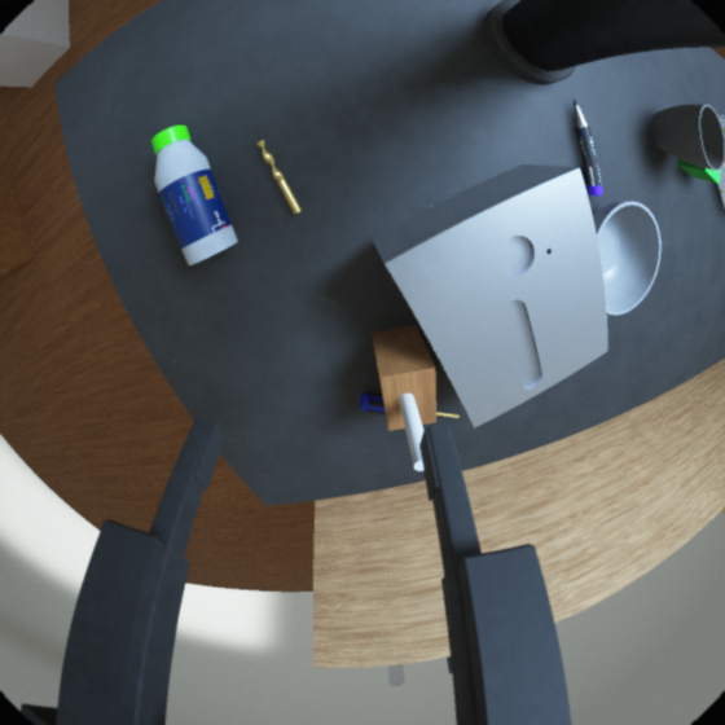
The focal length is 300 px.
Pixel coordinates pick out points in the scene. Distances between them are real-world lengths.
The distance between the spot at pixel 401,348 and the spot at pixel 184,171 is 0.226 metres.
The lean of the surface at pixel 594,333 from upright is 90°.
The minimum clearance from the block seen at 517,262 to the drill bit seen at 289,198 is 0.064 metres.
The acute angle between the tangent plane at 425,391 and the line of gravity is 90°.
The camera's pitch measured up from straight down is 34°.
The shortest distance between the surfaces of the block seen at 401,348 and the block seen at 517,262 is 0.006 metres.
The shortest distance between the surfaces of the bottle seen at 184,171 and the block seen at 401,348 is 0.148 metres.
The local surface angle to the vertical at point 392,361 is 0°.
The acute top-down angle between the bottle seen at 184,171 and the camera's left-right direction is 75°.
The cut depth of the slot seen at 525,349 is 0.005 metres.
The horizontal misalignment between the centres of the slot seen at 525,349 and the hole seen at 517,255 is 0.079 metres.
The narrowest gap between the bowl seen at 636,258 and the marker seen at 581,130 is 0.013 metres.
